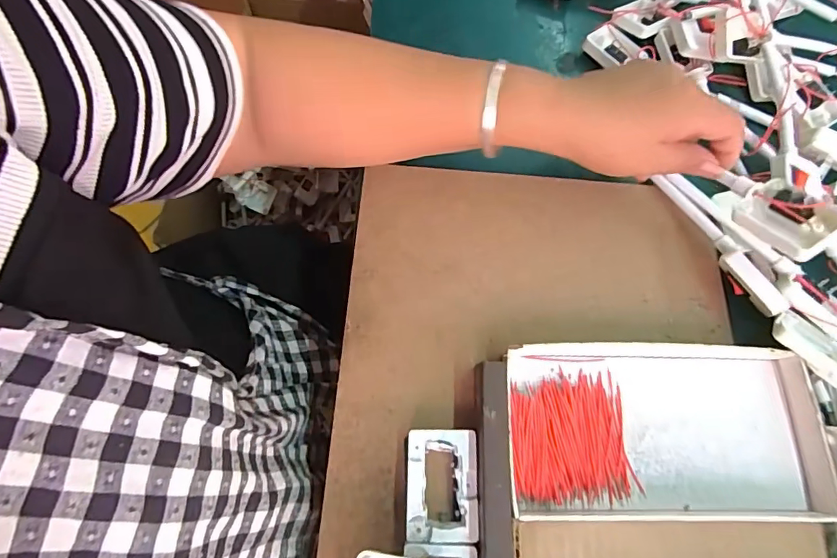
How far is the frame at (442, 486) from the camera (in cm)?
26.6
